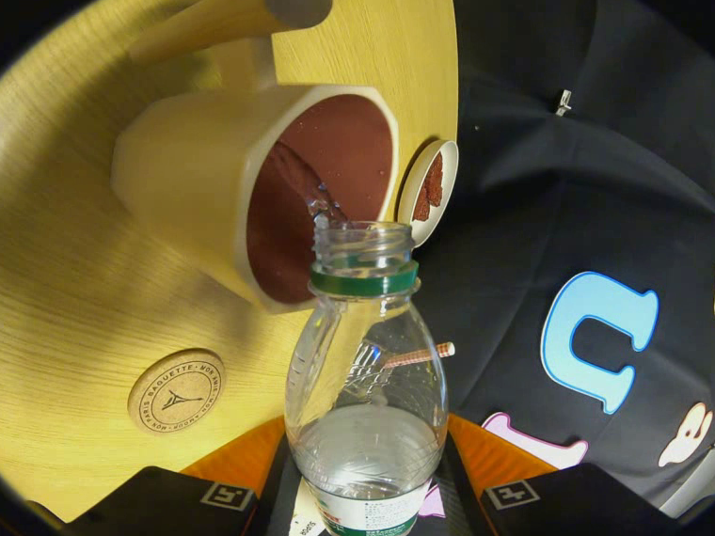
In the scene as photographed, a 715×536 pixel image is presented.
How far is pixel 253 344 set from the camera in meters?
0.28

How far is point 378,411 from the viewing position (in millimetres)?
84

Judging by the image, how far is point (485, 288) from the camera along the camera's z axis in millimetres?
613

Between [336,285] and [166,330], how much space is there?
0.17 metres

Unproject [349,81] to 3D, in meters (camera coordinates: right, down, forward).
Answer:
(-0.010, -0.194, 0.230)

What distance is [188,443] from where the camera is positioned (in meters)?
0.23

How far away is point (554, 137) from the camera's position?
709mm

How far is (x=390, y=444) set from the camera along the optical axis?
0.271ft

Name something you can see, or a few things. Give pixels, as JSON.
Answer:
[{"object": "cream plastic cup", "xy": [253, 186]}]

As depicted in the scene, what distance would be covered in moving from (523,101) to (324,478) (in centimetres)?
108.8

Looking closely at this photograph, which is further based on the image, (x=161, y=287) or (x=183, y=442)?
(x=183, y=442)

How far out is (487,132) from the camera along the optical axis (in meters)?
0.79

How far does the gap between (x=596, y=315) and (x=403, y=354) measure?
26.25 inches

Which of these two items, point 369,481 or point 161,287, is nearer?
point 369,481

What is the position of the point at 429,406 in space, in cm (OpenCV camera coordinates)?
(2.3, 5.1, 8.8)

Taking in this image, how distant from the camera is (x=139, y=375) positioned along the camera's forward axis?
0.16m

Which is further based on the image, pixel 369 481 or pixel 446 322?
pixel 446 322

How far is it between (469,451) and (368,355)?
0.06 metres
